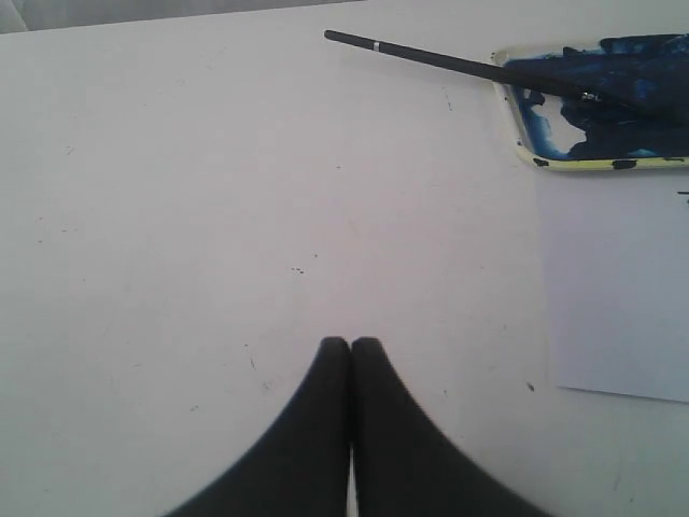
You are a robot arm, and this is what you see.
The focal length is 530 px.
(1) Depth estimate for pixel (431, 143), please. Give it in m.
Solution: Close to 0.422m.
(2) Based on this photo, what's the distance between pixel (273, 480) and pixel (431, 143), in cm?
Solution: About 37.8cm.
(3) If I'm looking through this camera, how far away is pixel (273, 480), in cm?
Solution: Roughly 6.6cm.
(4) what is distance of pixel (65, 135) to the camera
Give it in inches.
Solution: The depth is 19.1in.
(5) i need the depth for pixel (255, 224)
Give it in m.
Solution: Close to 0.367m.
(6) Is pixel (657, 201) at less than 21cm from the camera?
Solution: no
